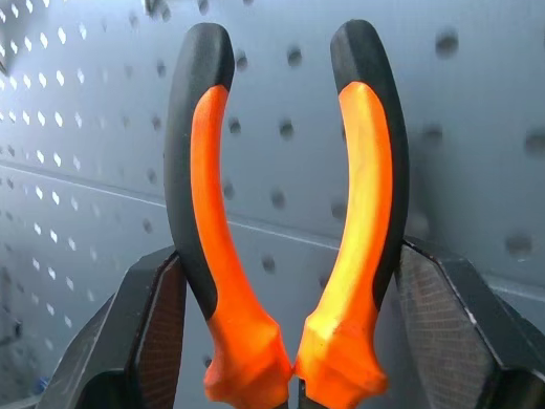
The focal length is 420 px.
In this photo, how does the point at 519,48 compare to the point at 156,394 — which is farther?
the point at 519,48

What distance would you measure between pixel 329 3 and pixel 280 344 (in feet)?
0.339

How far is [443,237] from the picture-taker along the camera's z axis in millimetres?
112

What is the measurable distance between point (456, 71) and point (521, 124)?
0.069ft

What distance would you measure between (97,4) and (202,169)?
0.547ft

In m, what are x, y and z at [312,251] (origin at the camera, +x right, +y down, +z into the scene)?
(0.013, 0.016, 0.137)

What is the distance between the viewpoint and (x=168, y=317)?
7.8 cm

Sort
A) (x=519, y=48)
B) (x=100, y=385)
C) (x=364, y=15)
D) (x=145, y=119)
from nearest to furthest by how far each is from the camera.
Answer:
(x=100, y=385) < (x=519, y=48) < (x=364, y=15) < (x=145, y=119)

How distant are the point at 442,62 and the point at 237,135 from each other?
0.073 metres

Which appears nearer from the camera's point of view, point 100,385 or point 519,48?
point 100,385

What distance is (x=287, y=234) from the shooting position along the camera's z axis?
0.470 ft

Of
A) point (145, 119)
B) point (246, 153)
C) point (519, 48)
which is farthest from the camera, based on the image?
point (145, 119)

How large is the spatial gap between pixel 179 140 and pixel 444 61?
2.93 inches

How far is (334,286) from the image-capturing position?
0.085 meters

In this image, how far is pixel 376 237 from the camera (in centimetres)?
8.6

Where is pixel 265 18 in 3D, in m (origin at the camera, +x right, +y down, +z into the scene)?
(-0.003, -0.065, 0.144)

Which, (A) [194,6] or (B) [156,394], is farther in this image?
(A) [194,6]

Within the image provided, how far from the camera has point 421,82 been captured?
0.377 ft

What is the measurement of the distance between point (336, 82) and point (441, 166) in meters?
0.040

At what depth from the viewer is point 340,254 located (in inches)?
3.47

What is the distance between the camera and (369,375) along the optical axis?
0.081 metres

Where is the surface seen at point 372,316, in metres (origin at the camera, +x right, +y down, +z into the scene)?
(0.020, 0.023, 0.084)

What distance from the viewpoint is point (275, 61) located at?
14.3 cm
